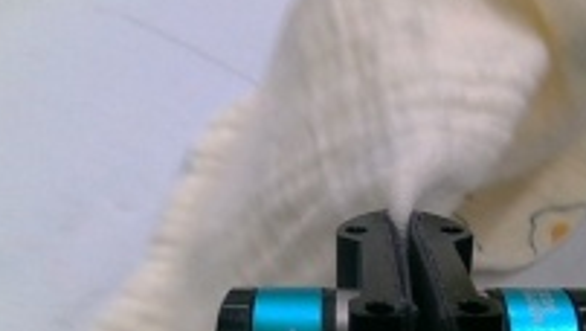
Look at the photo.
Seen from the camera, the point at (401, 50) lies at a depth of 15.7 centimeters.
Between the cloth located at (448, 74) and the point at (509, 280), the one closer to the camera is the cloth located at (448, 74).
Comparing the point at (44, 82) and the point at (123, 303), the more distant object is the point at (44, 82).
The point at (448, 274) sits 8.6 centimeters from the camera.
